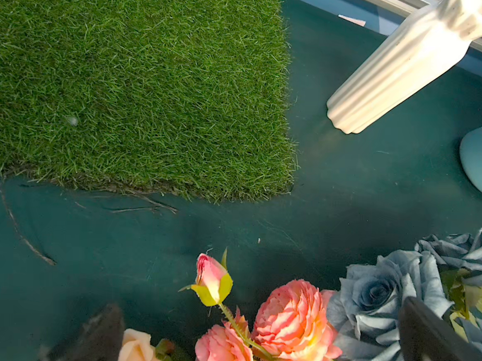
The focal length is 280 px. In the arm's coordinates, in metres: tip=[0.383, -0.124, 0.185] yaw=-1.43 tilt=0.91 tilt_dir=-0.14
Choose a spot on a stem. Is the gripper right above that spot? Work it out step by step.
Stem: pixel (263, 354)
Where the gripper would land: (205, 285)
Offset right in the image ≈ 0.049 m
Offset up in the image ≈ -0.045 m
Image right, in the arm's axes = (cos(yaw), sin(yaw)) = (cos(-1.43), sin(-1.43)) = (0.140, -0.990)
Image up, in the arm's axes = (-sin(yaw), cos(yaw)) = (0.990, 0.140)
Move = offset right × image right + offset up × image up = 0.049 × (0.140, -0.990) + (-0.045) × (0.990, 0.140) = (-0.038, -0.055) m
Target = tip + move = (0.383, -0.124) + (-0.038, -0.055) = (0.345, -0.179) m
Length of the move = √((-0.038)² + (-0.055)²) = 0.067 m
Lined up (within 0.02 m)? 0.067 ≥ 0.02, so no
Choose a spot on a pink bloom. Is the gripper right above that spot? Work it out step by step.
Pink bloom: pixel (294, 332)
Where the gripper would land: (205, 285)
Offset right in the image ≈ 0.067 m
Offset up in the image ≈ -0.030 m
Image right, in the arm's axes = (cos(yaw), sin(yaw)) = (cos(-1.43), sin(-1.43)) = (0.140, -0.990)
Image up, in the arm's axes = (-sin(yaw), cos(yaw)) = (0.990, 0.140)
Move = offset right × image right + offset up × image up = 0.067 × (0.140, -0.990) + (-0.030) × (0.990, 0.140) = (-0.020, -0.071) m
Target = tip + move = (0.383, -0.124) + (-0.020, -0.071) = (0.363, -0.195) m
Length of the move = √((-0.020)² + (-0.071)²) = 0.074 m
Lined up (within 0.02 m)? 0.074 ≥ 0.02, so no
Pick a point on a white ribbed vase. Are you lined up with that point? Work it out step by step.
White ribbed vase: pixel (427, 46)
Where the gripper would land: (205, 285)
Offset right in the image ≈ 0.150 m
Offset up in the image ≈ 0.163 m
Image right, in the arm's axes = (cos(yaw), sin(yaw)) = (cos(-1.43), sin(-1.43)) = (0.140, -0.990)
Image up, in the arm's axes = (-sin(yaw), cos(yaw)) = (0.990, 0.140)
Move = offset right × image right + offset up × image up = 0.150 × (0.140, -0.990) + 0.163 × (0.990, 0.140) = (0.182, -0.126) m
Target = tip + move = (0.383, -0.124) + (0.182, -0.126) = (0.565, -0.250) m
Length of the move = √(0.182² + (-0.126)²) = 0.221 m
Lined up (within 0.02 m)? 0.221 ≥ 0.02, so no
